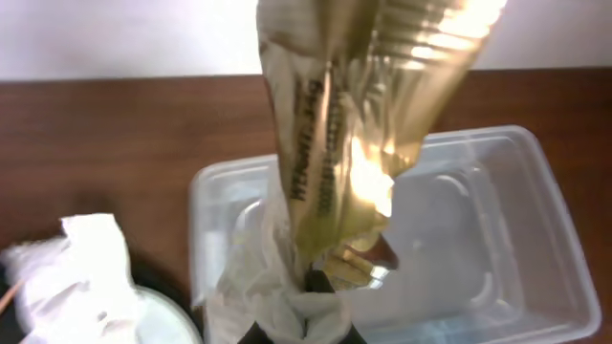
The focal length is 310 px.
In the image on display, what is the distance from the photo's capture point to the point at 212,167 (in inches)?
10.48

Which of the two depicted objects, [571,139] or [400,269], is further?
[571,139]

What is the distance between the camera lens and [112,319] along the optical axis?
316mm

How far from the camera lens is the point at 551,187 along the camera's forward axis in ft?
0.955

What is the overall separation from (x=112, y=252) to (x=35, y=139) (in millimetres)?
185

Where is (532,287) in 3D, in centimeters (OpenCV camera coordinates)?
(24.0, 12.1, 32.3)

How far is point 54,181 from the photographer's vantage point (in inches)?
14.15

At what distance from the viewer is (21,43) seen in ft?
1.082

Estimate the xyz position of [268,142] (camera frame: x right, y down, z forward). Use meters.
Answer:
(-0.044, -0.036, 0.385)

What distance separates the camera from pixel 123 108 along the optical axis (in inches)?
15.30

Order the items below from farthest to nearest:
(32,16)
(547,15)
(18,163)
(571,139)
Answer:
(571,139) → (18,163) → (547,15) → (32,16)

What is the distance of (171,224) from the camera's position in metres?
0.353

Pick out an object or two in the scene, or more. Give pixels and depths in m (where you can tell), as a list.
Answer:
- clear tub [507,240]
- gold foil wrapper [363,125]: 0.063 m

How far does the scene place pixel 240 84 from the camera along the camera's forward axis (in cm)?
40.5

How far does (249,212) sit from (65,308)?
0.206 m

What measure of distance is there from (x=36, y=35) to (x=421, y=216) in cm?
46.3

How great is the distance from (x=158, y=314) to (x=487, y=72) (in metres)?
0.510

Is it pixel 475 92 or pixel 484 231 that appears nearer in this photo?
pixel 484 231
